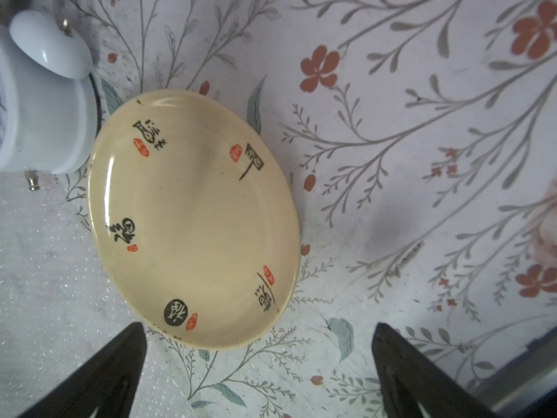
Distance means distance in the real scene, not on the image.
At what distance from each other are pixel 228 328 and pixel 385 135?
14.1 centimetres

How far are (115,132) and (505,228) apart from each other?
0.208m

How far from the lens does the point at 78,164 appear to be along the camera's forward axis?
15.8cm

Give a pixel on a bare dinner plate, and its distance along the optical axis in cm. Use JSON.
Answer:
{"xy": [192, 217], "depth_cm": 15.5}

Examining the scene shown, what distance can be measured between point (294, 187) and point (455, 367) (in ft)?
0.396

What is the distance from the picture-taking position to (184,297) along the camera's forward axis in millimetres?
171

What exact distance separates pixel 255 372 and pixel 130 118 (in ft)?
0.600

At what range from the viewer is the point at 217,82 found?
12.8cm

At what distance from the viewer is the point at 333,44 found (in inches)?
4.31

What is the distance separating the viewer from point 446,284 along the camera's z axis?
122 mm

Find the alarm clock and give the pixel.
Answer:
(0, 95)

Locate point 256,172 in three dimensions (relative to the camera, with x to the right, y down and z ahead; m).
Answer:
(-0.013, -0.020, 0.133)

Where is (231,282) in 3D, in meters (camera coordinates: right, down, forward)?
(-0.033, 0.047, 0.160)

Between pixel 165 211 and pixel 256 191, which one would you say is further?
pixel 165 211

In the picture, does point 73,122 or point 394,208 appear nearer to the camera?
point 394,208

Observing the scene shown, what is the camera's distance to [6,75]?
11.0 cm

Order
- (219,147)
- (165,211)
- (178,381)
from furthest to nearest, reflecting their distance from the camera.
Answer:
1. (178,381)
2. (165,211)
3. (219,147)

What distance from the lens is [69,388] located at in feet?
0.194

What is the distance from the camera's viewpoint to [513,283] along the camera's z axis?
114mm
